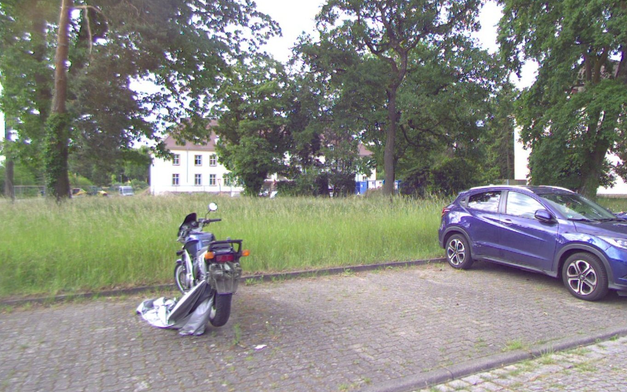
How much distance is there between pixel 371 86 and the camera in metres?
27.1

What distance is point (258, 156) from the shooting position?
4800 centimetres

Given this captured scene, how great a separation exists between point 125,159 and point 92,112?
9.78 metres

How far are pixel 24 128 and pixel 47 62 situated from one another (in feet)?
17.1

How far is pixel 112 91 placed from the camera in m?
19.8

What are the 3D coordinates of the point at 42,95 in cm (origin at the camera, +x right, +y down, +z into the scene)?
(-1446, -519, 2563)

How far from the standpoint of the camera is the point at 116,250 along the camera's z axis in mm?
7617

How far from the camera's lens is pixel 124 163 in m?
29.9

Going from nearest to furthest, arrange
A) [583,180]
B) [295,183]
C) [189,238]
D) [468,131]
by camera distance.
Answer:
[189,238] → [583,180] → [468,131] → [295,183]

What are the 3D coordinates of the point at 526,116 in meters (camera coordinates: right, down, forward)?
(14.66, -5.24, 29.79)

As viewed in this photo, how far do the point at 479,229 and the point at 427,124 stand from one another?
2093 cm

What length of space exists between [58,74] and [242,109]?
32.8m

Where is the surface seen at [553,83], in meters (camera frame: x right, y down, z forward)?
(14.37, -6.49, 25.67)

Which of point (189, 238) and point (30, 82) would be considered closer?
point (189, 238)

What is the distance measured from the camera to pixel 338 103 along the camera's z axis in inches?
1014

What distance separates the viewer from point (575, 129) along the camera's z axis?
2333 centimetres

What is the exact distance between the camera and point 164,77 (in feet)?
91.3

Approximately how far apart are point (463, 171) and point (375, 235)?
23837 mm

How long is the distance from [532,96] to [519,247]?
93.1 ft

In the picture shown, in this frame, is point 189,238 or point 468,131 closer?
point 189,238

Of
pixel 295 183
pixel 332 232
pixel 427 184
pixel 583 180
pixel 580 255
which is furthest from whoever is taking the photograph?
pixel 295 183

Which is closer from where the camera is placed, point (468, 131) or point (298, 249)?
point (298, 249)

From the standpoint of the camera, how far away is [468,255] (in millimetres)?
8264
